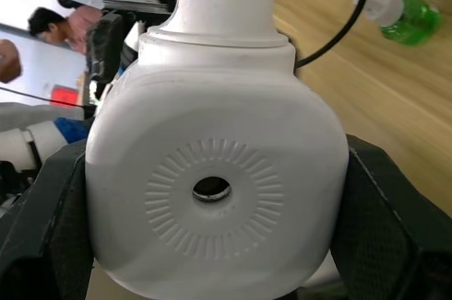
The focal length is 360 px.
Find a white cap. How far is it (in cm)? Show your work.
Pixel: (384, 8)
Endpoints: (365, 3), (400, 15)
Size in pixels = sqrt((400 - 365)^2 + (15 - 3)^2) = 37 px
True size: about 3.3 cm
Depth = focal length * true size / size in pixels = 360 * 3.3 / 37 = 32.1 cm
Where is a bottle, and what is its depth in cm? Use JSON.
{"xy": [407, 18], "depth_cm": 32.8}
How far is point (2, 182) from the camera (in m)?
0.335
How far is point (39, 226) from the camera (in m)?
0.061
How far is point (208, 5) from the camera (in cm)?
7.3
